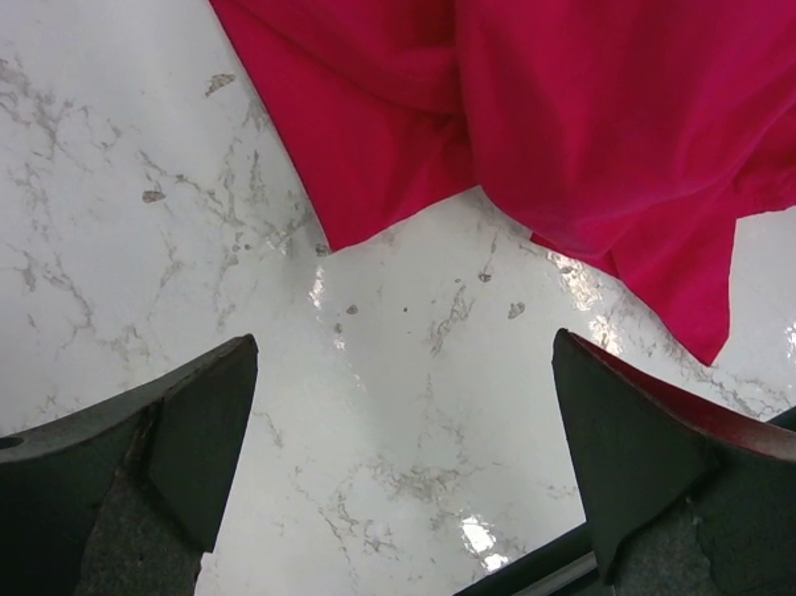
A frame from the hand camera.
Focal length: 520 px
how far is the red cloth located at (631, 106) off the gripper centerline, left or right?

8.4 centimeters to the right.

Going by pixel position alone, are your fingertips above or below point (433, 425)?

Above.

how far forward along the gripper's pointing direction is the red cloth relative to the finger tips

8.9 centimeters.

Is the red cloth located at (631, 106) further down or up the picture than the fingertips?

Up.

